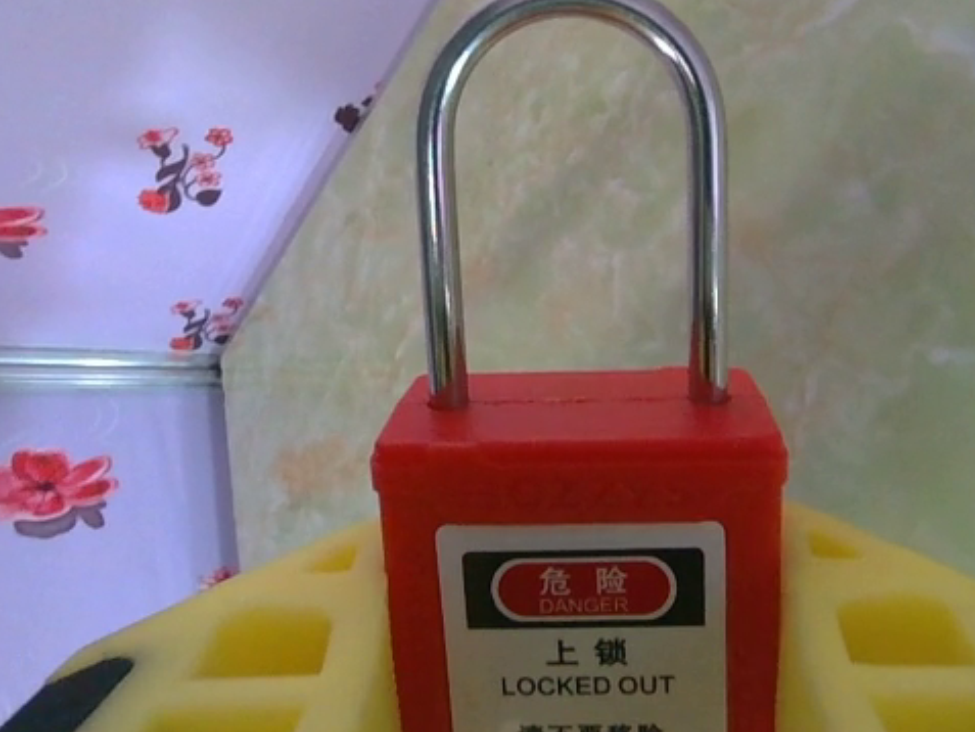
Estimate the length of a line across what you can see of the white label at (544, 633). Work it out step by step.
True size ~ 2.5 cm
Endpoints: (445, 635), (723, 631)
Apparent size = sqrt((723 - 445)**2 + (635 - 631)**2) = 278 px
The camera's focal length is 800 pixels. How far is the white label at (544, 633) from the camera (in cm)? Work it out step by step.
Depth = focal length * true size / apparent size = 800 * 2.5 / 278 = 7.2 cm
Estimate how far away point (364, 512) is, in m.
0.53
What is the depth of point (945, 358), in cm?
24.5
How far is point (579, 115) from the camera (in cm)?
40.0
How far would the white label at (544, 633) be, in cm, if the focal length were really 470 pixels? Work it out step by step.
Depth = focal length * true size / apparent size = 470 * 2.5 / 278 = 4.2 cm
